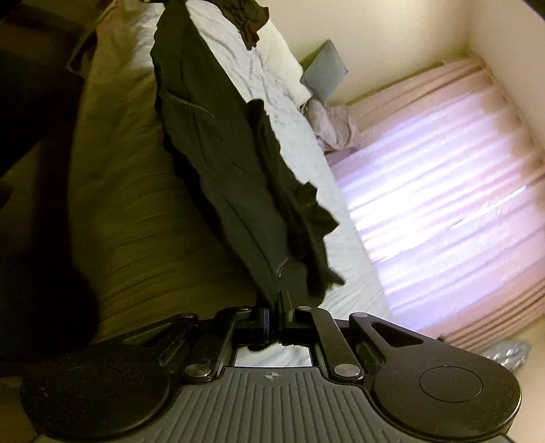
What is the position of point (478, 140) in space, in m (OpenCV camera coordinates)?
(1.662, -0.789, 1.458)

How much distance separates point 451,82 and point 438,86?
6.17 inches

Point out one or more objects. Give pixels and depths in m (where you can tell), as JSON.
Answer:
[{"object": "grey pillow", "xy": [324, 73], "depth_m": 1.602}, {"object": "white crinkled sheet", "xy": [326, 177]}]

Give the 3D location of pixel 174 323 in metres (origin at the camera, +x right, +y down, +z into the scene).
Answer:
(-0.036, 0.031, 0.083)

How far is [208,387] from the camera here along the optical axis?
5.1 centimetres

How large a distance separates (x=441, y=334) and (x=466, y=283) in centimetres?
38.9

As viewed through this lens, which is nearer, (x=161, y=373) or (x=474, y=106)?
(x=161, y=373)

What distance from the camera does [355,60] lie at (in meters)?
1.601

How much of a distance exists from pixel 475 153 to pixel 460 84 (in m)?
0.730

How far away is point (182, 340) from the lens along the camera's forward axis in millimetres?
75

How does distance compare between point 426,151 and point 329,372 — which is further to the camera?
point 426,151

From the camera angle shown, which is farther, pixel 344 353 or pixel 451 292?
pixel 451 292

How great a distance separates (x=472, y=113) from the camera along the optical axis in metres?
1.477

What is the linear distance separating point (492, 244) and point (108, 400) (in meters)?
2.016

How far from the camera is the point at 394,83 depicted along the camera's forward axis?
186.6cm

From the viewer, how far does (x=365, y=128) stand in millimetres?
1923

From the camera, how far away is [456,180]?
151.4 cm

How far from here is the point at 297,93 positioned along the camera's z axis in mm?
1555
